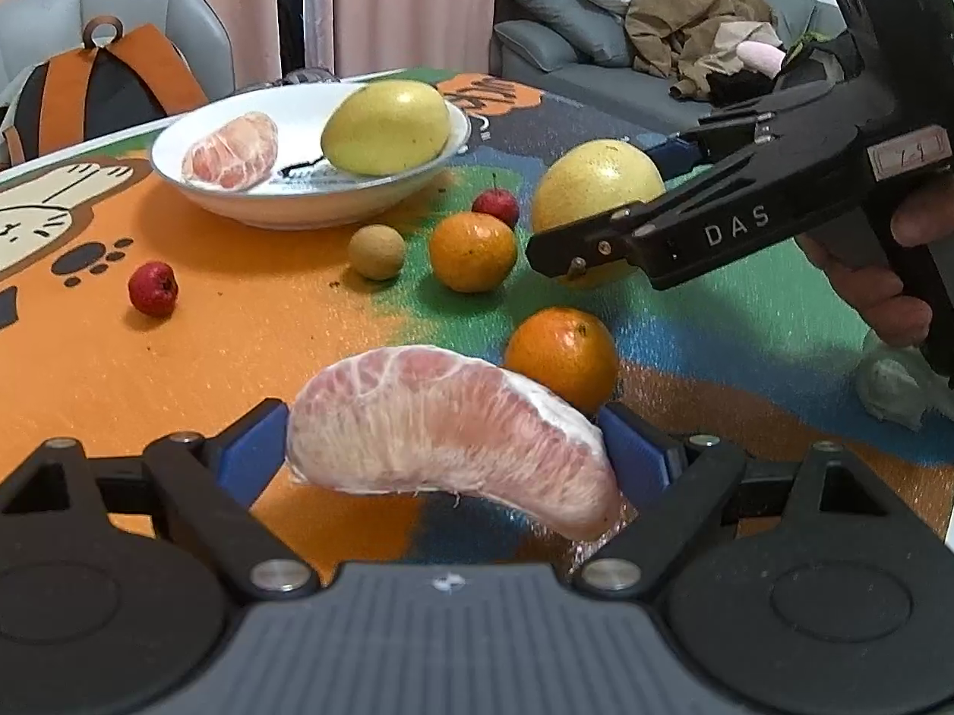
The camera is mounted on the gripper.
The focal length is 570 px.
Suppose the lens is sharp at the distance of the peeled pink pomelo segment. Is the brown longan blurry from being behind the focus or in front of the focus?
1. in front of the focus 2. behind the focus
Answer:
2
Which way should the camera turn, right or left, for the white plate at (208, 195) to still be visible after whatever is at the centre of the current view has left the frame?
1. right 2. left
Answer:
2
